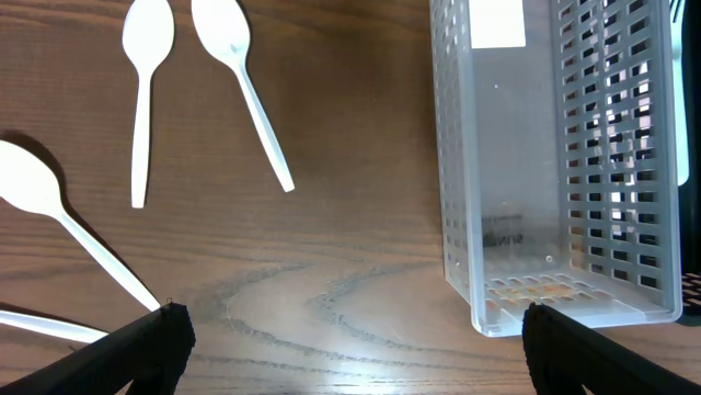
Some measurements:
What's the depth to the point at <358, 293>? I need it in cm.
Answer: About 29.1 centimeters.
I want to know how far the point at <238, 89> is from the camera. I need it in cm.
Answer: About 28.1 centimeters.
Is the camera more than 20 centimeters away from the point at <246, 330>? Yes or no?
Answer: Yes.
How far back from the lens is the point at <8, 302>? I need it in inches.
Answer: About 10.6 inches.
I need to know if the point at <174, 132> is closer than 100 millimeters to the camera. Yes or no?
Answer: No.
